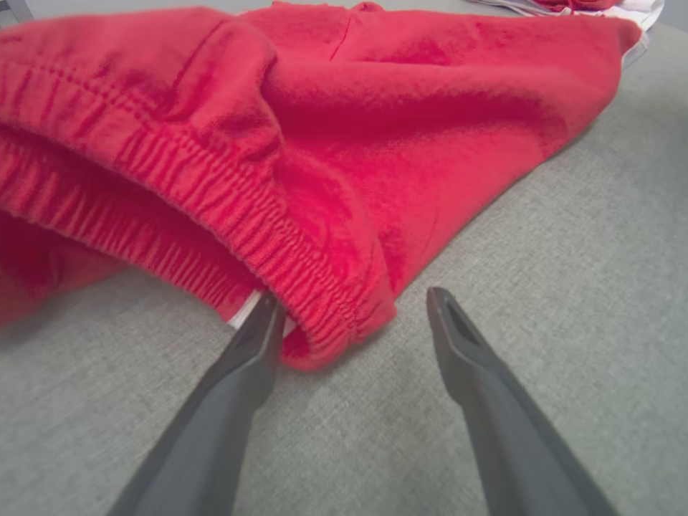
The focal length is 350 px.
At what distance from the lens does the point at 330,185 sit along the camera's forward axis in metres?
0.119

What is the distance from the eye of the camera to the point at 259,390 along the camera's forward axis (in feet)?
0.263

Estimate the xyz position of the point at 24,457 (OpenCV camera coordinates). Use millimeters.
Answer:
(-84, 52, 90)

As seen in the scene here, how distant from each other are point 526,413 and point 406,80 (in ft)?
0.409

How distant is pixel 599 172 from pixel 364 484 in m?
0.188

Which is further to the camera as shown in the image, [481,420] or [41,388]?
[41,388]

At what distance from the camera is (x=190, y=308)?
11.9cm

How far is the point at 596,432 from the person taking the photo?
0.101 metres

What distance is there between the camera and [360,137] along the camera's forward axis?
14.2cm

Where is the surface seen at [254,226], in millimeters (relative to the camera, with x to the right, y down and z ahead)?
(-23, -8, 92)

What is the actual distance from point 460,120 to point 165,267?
0.131 meters

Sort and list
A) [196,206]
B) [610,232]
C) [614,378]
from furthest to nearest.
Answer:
[610,232] → [614,378] → [196,206]

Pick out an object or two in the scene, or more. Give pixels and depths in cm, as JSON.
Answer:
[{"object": "garment", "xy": [334, 144], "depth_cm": 14.0}]

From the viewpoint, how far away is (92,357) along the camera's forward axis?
107mm

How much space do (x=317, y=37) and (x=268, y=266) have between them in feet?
0.448

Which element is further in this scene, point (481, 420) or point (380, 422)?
point (380, 422)

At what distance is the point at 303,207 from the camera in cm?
11.8

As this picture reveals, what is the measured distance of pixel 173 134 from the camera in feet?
0.289
